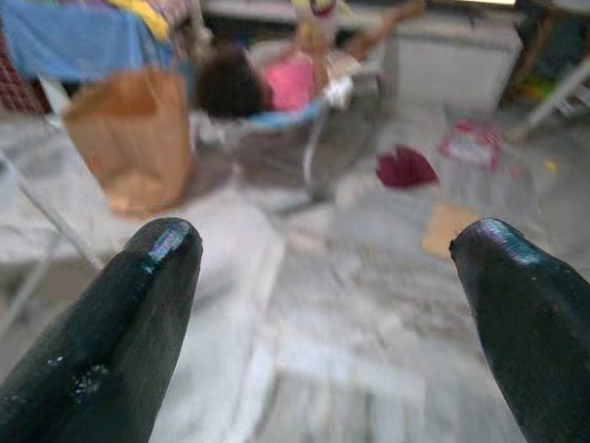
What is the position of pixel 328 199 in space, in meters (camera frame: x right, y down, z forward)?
(0.102, -0.067, 1.193)

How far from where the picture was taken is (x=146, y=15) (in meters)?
1.158

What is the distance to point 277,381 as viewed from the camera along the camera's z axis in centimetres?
81.9

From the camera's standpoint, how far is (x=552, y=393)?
6.7 cm

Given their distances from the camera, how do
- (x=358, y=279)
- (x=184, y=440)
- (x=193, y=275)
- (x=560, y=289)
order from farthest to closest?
(x=358, y=279)
(x=184, y=440)
(x=193, y=275)
(x=560, y=289)

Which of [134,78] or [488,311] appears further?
[134,78]

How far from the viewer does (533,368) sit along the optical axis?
0.233 feet

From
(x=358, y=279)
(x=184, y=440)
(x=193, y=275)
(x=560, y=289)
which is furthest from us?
(x=358, y=279)

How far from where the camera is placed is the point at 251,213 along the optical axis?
1146 millimetres

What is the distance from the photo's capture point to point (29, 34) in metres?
1.267

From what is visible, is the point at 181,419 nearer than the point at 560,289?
No

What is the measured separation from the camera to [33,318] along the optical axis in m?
0.893

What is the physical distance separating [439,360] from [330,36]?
96.3 cm

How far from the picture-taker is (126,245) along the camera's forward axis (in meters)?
0.081

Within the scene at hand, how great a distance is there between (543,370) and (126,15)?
53.22 inches

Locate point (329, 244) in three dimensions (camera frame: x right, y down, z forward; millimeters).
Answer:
(94, 64, 1067)

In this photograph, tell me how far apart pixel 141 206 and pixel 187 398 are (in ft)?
1.805

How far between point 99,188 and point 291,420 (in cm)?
89.1

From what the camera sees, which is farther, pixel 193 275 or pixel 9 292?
pixel 9 292

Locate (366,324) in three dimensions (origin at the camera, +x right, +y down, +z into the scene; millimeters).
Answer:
(165, 236, 908)

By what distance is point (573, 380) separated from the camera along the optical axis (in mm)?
62

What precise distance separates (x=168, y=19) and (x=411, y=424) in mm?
1347

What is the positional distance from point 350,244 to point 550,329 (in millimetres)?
1008
